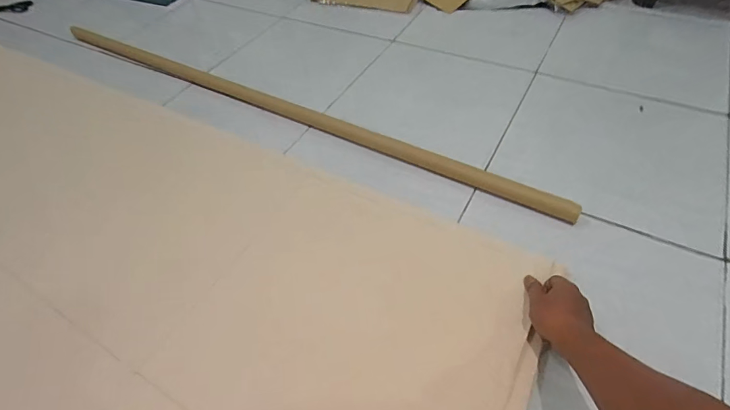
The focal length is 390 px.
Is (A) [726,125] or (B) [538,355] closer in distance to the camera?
(B) [538,355]

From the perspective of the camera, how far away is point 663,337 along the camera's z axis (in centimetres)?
56.3

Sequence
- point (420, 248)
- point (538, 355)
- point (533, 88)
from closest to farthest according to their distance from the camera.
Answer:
point (538, 355)
point (420, 248)
point (533, 88)

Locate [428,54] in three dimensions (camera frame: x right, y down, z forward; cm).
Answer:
(17.3, -41.0, 106.6)

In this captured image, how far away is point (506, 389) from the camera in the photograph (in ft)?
1.617

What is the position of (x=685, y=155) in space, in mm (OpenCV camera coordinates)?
(606, -94, 743)

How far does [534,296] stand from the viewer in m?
0.551

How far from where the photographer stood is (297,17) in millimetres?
1212

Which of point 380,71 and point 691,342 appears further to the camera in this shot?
point 380,71

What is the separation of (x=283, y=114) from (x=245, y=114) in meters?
0.087

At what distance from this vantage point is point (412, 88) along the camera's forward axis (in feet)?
3.272

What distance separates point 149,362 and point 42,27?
4.324ft

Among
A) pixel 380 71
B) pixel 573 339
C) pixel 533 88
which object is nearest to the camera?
pixel 573 339

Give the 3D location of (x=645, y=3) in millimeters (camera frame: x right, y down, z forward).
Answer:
(786, -565, 1100)

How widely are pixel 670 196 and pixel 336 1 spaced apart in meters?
1.046

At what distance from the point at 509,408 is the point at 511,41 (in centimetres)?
94.0

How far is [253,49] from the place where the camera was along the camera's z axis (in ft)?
3.547

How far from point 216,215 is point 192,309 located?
0.517ft

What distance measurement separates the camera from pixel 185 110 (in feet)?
2.984

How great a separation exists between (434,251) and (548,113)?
0.437m

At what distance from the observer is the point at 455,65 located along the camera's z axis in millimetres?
1035

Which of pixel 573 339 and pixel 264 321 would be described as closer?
pixel 573 339

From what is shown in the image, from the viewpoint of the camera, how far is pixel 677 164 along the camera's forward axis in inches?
28.87
